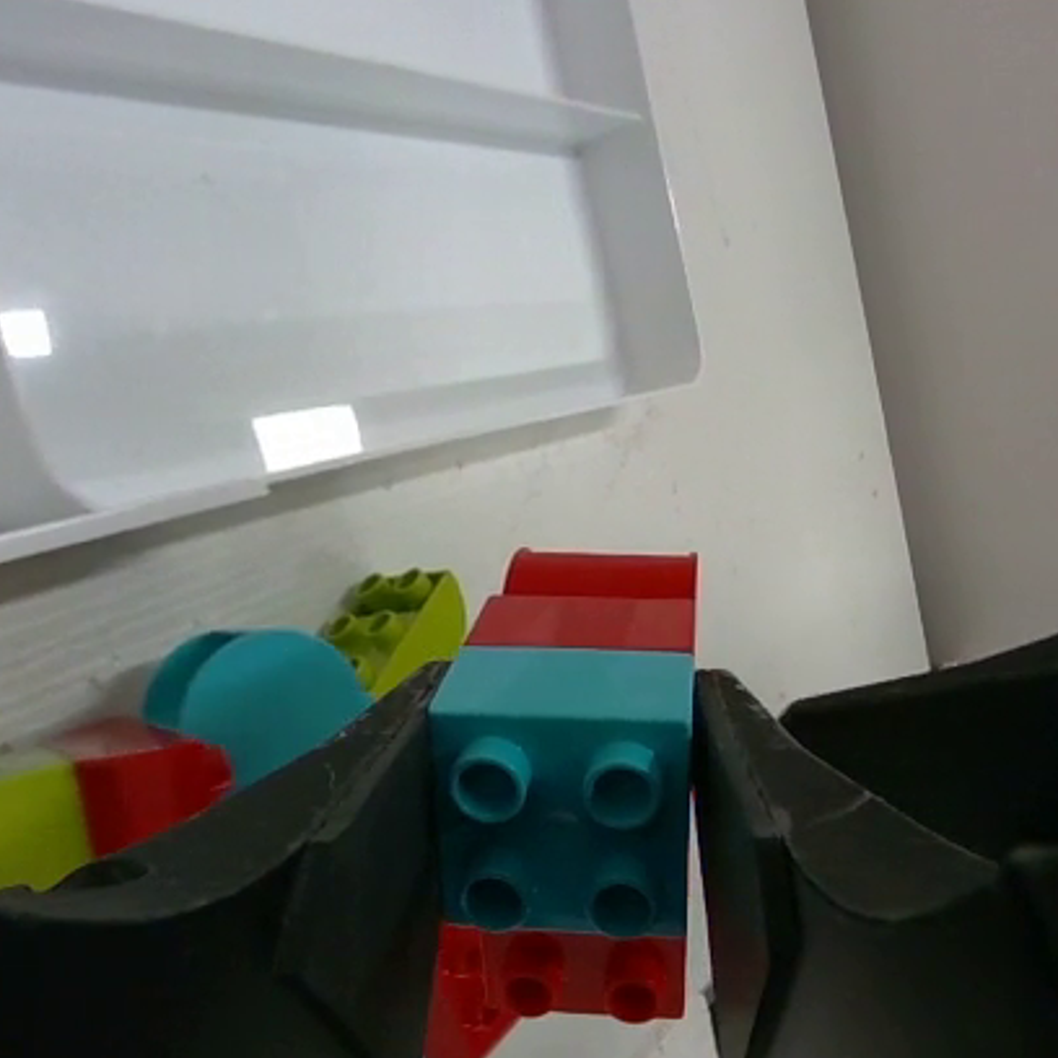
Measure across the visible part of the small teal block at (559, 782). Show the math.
Actual size ≈ 3.5 cm
Edge pixels: (555, 930), (563, 650)
Size in pixels = √((563 − 555)² + (930 − 650)²) = 280 px
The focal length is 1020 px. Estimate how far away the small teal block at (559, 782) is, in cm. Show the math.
Distance = focal length × actual size ÷ size in pixels = 1020 × 3.5 ÷ 280 = 12.8 cm
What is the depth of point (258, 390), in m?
0.267
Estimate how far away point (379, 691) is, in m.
0.257
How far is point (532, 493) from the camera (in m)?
0.360
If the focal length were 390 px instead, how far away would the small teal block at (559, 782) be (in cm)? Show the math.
Distance = focal length × actual size ÷ size in pixels = 390 × 3.5 ÷ 280 = 4.9 cm
